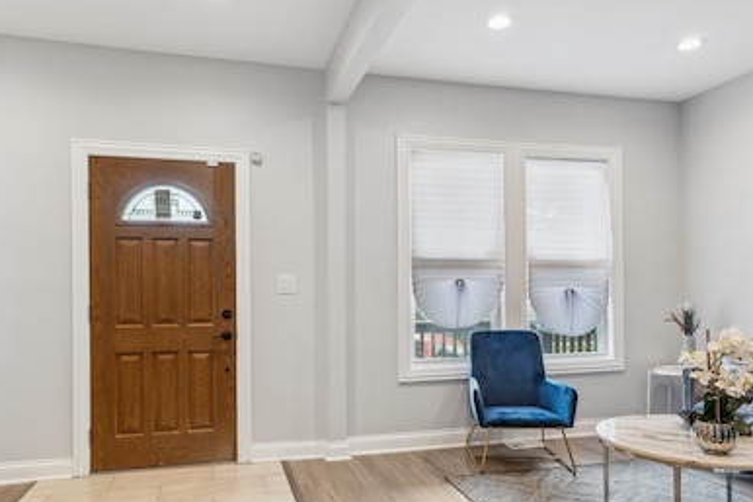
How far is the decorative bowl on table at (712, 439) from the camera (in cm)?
235.7
